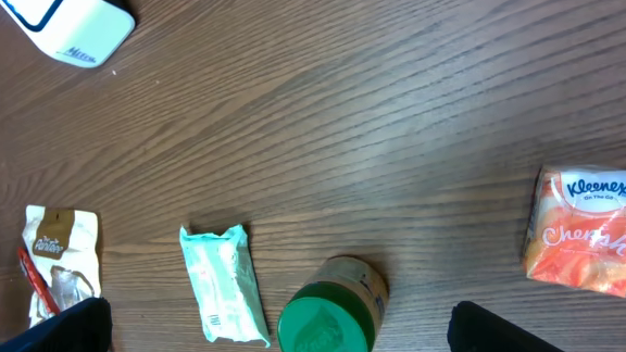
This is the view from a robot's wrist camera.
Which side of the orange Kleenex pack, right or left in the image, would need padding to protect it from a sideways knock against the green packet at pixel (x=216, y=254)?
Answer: Left.
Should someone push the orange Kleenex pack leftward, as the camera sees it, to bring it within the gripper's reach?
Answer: Yes.
